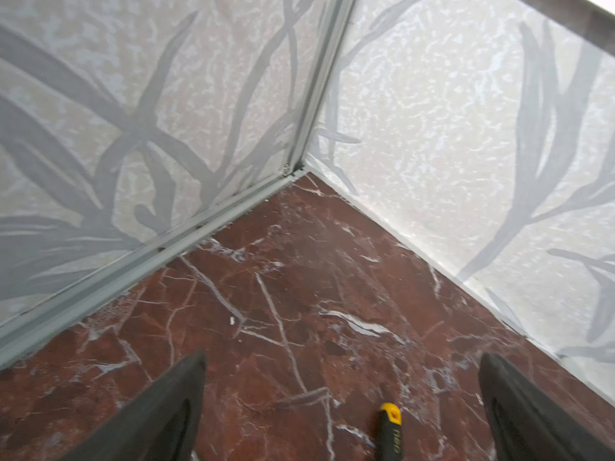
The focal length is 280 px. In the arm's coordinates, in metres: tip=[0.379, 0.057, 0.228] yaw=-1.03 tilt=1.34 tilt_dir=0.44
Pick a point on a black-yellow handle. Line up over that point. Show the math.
Black-yellow handle: pixel (389, 426)
Spot straight below the gripper: below the image
Offset right in the image: about 0.138 m
Offset up in the image: about 0.037 m
Image right, in the arm's axes = (cos(yaw), sin(yaw)) = (cos(-1.03), sin(-1.03)) = (0.515, -0.857)
Image up, in the arm's axes = (-sin(yaw), cos(yaw)) = (0.857, 0.515)
Move = offset right * image right + offset up * image up = 0.138 * (0.515, -0.857) + 0.037 * (0.857, 0.515) = (0.103, -0.099) m
New position = tip + move = (0.379, 0.057) + (0.103, -0.099) = (0.482, -0.042) m
Distance to move = sqrt(0.103^2 + (-0.099)^2) = 0.143 m
Lined up before moving (within 0.02 m)? 0.143 >= 0.02, so no
